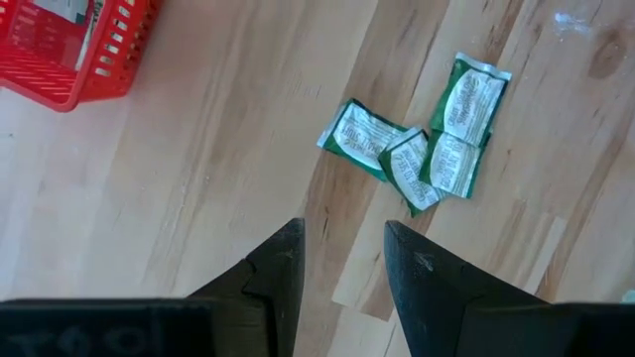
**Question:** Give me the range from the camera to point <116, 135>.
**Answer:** 22.1 cm or so.

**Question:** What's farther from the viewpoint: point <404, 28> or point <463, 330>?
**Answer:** That would be point <404, 28>.

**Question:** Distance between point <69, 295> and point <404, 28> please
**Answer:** Close to 30.1 cm.

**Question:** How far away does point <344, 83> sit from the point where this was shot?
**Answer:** I'd say 21.3 cm.

